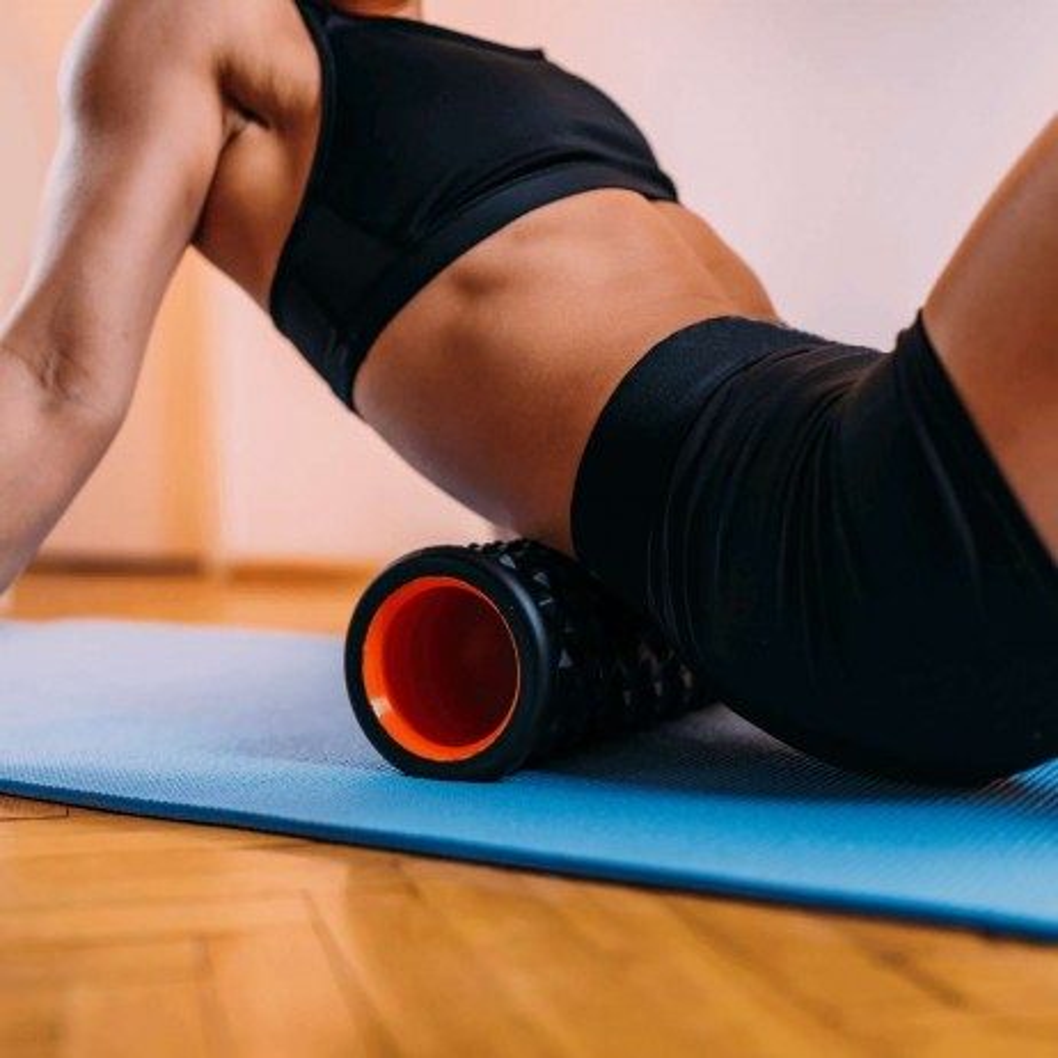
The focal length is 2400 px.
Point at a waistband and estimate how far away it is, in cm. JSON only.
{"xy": [656, 440], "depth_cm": 138.7}
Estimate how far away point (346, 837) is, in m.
1.321
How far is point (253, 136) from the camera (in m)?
1.522
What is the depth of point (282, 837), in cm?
134.3
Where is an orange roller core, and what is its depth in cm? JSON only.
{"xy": [440, 669], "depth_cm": 155.7}
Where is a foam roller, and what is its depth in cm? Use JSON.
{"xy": [502, 660], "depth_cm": 157.4}
